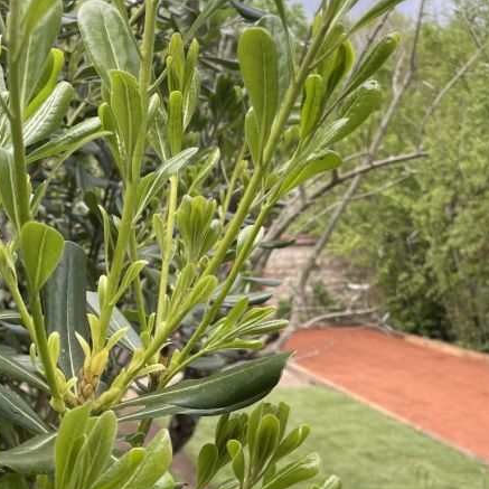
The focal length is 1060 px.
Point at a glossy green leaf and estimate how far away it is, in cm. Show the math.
Position in the image: (214, 391)
Edges: (120, 416), (282, 370)
Span in pixels = sqrt((282 - 120)^2 + (416 - 370)^2) = 168 px
Real span: about 7.0 cm
Distance = focal length * real span / span in pixels = 1060 * 7.0 / 168 = 44.2 cm
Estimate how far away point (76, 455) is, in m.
0.410
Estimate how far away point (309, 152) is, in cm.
43.5
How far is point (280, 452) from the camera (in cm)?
44.6
